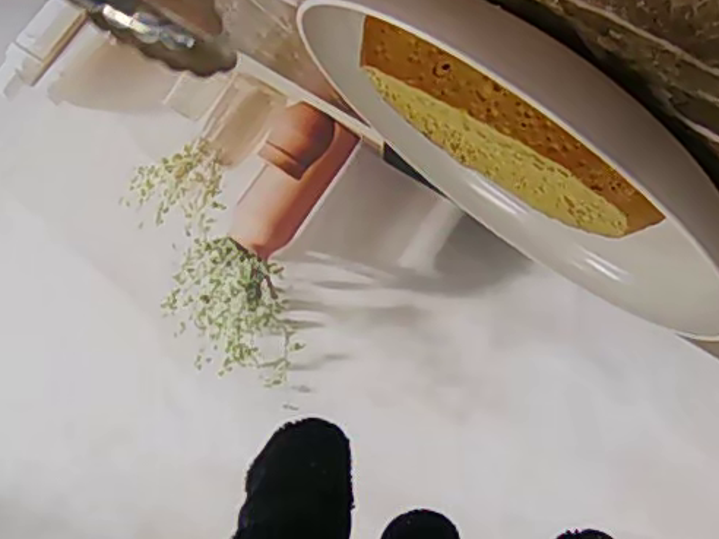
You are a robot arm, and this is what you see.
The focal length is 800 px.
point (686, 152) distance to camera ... 12.3 in
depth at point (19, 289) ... 38.1 in
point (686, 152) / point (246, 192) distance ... 23.9 in
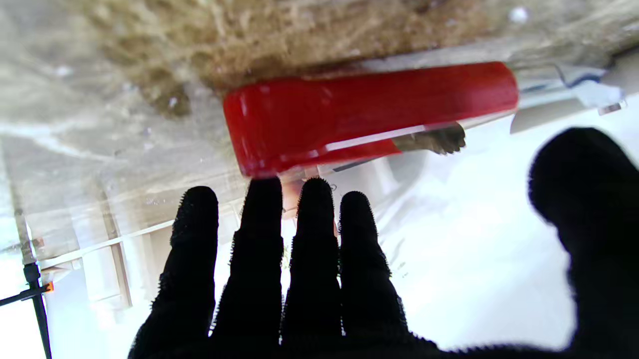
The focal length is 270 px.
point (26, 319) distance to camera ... 27.7 in
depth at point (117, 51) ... 2.0 in
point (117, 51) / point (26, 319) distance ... 41.2 in
